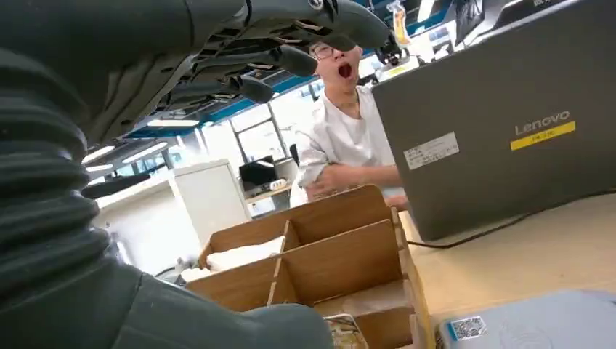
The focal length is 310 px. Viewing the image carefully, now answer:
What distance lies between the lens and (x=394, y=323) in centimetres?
19.6

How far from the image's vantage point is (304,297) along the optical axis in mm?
285

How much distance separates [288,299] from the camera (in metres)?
0.269

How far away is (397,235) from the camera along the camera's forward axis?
0.786 ft

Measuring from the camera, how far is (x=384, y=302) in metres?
0.250

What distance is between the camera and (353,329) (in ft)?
0.485

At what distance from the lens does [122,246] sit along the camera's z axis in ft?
2.854
